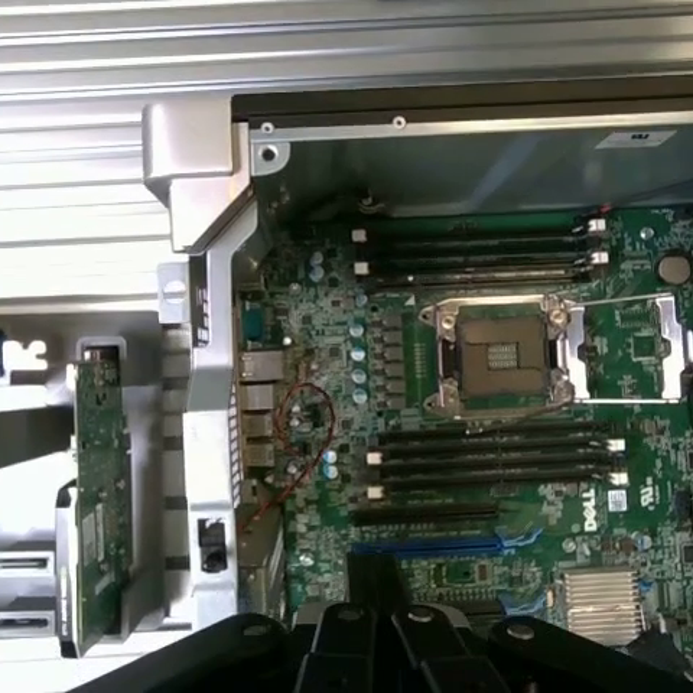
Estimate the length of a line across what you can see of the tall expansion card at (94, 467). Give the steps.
Physical span ~ 16.3 cm
Opposite edges: (94, 347), (94, 643)
Span in the image = 643 - 347 = 296 px
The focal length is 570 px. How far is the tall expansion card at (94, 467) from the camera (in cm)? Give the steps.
Depth = focal length * physical span / span in the image = 570 * 16.3 / 296 = 31.4 cm
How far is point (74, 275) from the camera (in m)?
0.387
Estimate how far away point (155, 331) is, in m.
0.381
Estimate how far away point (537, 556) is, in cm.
35.7
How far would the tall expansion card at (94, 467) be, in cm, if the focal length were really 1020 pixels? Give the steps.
Depth = focal length * physical span / span in the image = 1020 * 16.3 / 296 = 56.2 cm
